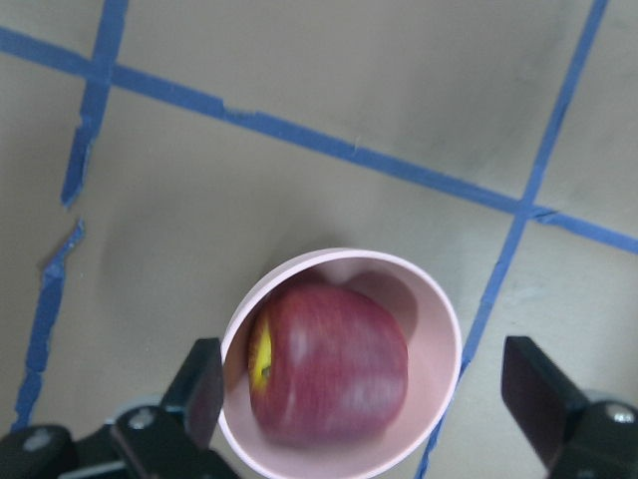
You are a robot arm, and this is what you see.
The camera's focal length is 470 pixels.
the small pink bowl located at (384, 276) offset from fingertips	Right: 1.6 centimeters, up: 0.1 centimeters and forward: 8.6 centimeters.
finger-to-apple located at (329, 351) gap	5.9 centimeters.
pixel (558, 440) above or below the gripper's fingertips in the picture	Below.
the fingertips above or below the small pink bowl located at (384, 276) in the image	Below.
